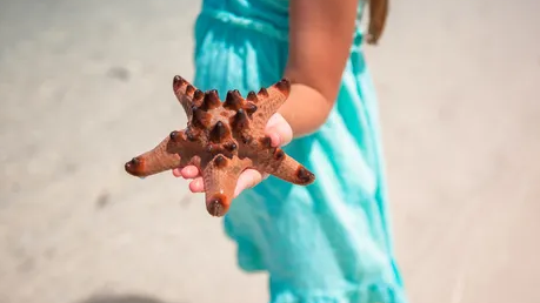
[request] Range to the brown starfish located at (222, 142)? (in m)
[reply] 0.900 meters
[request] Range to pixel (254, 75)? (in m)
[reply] 1.174 meters
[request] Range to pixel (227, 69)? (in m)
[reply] 1.186 meters
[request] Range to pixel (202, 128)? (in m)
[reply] 0.910 meters
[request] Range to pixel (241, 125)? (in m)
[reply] 0.903 meters
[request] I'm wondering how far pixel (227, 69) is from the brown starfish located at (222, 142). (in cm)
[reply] 30.2 centimeters
